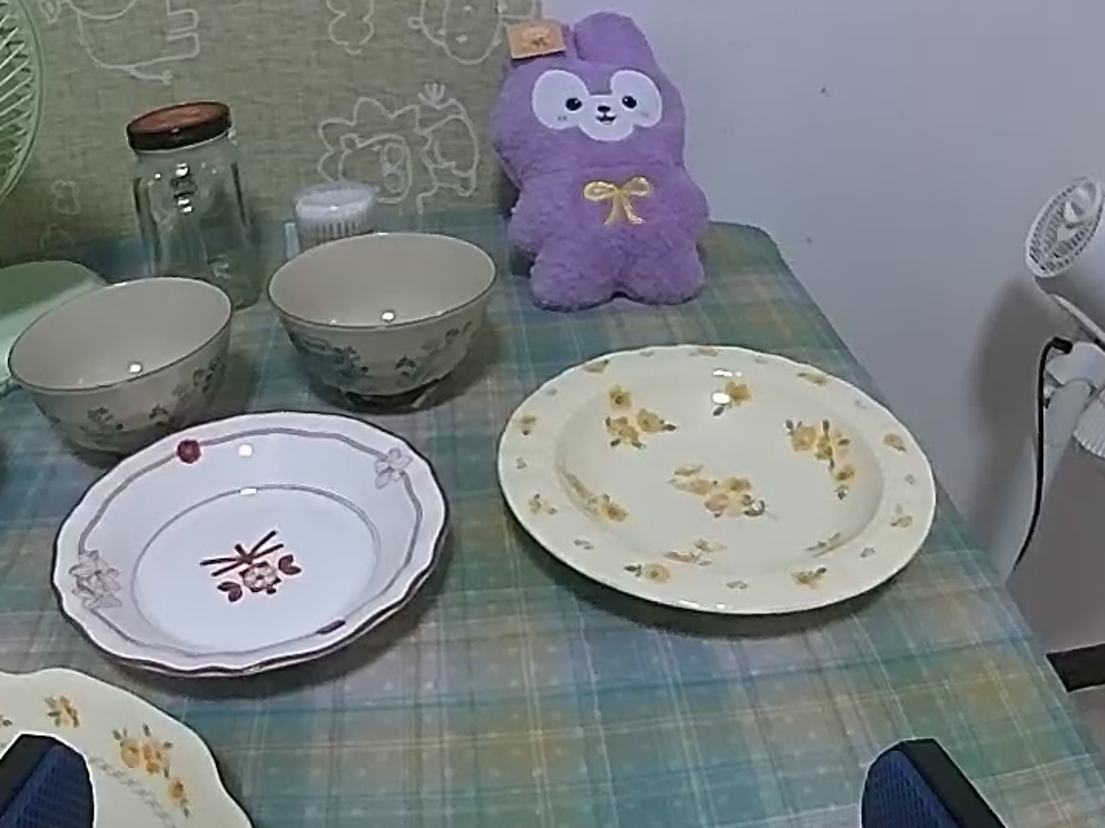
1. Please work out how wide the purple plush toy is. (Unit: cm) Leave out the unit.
12.0
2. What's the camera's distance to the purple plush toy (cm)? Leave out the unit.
60.6
